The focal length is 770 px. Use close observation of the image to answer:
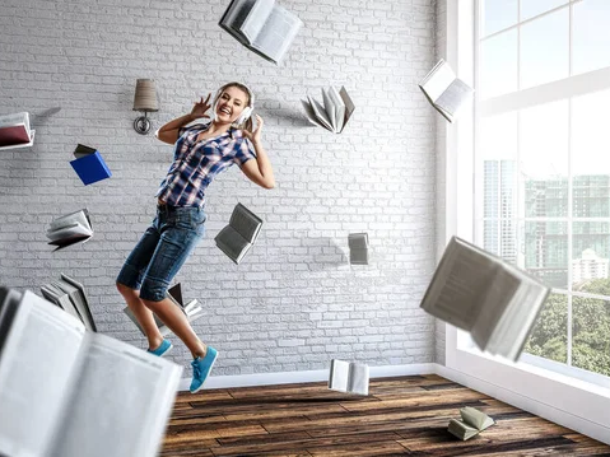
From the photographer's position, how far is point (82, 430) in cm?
129

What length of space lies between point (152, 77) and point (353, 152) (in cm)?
167

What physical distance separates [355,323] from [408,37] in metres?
2.37

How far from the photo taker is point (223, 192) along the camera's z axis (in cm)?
577

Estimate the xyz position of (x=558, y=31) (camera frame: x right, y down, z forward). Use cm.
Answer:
(168, -131, 511)

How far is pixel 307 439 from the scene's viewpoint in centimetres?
441

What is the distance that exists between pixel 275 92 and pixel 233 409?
239 cm

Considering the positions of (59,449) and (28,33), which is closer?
(59,449)

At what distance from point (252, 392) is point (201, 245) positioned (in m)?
1.15

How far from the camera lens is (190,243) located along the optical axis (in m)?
3.88

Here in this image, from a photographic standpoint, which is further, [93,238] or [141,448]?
[93,238]

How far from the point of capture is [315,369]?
6.03 metres

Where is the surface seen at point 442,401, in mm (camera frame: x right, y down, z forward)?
(965, 1216, 5397)

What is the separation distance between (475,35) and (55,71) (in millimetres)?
3184

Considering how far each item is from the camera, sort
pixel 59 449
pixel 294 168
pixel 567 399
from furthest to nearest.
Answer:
1. pixel 294 168
2. pixel 567 399
3. pixel 59 449

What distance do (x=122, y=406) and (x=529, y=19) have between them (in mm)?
4817

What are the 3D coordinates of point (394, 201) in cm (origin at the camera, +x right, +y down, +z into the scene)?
(73, -22, 626)

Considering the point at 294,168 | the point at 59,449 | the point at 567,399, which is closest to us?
the point at 59,449

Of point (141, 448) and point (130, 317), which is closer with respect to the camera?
point (141, 448)

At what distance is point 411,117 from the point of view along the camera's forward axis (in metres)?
6.31

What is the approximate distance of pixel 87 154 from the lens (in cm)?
466

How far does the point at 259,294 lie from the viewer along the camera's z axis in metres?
5.89

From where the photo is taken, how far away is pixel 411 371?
6322 millimetres
